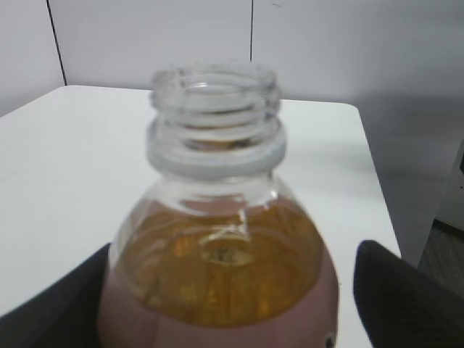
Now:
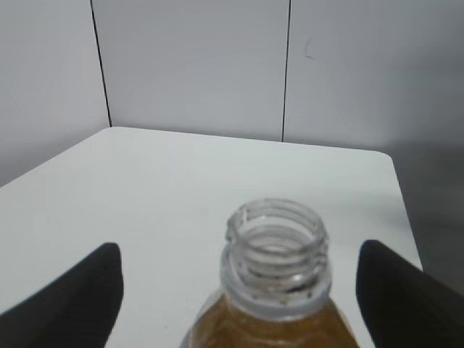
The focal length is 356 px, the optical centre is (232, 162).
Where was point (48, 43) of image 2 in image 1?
out of view
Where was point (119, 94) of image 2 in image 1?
[72, 49]
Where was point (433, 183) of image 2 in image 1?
[397, 132]
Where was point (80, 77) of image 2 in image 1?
[26, 29]
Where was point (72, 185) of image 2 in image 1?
[23, 145]
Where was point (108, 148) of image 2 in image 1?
[63, 107]
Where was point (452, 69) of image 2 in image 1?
[418, 14]
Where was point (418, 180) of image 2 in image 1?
[383, 130]
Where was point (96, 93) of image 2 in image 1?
[45, 48]
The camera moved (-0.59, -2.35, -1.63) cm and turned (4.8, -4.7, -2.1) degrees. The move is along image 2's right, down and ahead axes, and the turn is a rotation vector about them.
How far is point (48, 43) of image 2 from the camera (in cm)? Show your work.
Match in image 1: out of view, so can't triangulate
Depth ≈ 57.9 cm
